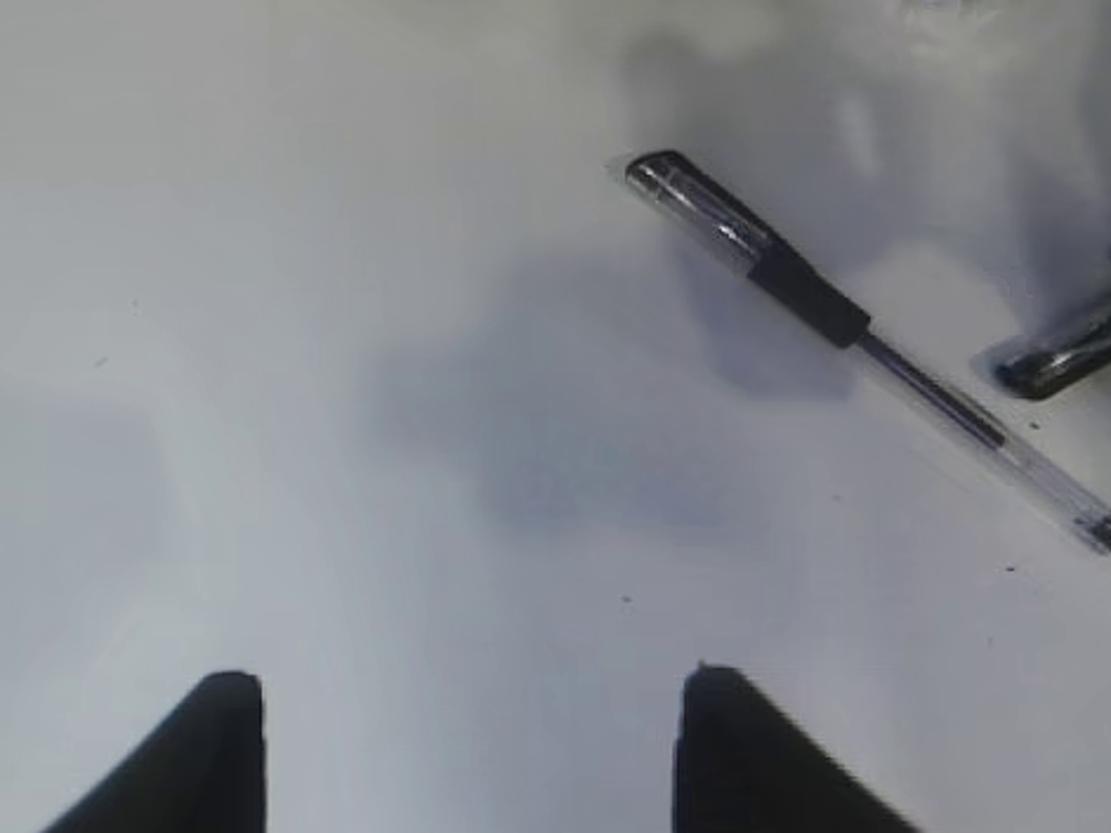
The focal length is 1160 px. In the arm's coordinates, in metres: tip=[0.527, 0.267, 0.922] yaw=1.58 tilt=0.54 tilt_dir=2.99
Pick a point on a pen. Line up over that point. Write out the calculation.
Pen: pixel (661, 178)
Going straight down, the gripper lands at: (400, 693)
Offset right in the picture ≈ 0.061 m
Offset up in the picture ≈ 0.122 m
Picture right, in the arm's axes = (cos(yaw), sin(yaw)) = (cos(1.58), sin(1.58)) = (-0.009, 1.000)
Picture up, in the arm's axes = (-sin(yaw), cos(yaw)) = (-1.000, -0.009)
Move = offset right × picture right + offset up × picture up = 0.061 × (-0.009, 1.000) + 0.122 × (-1.000, -0.009) = (-0.123, 0.060) m
New position = tip + move = (0.527, 0.267) + (-0.123, 0.060) = (0.404, 0.327) m
Length of the move = √((-0.123)² + 0.060²) = 0.137 m
Already lined up (within 0.02 m)? 0.137 ≥ 0.02, so no
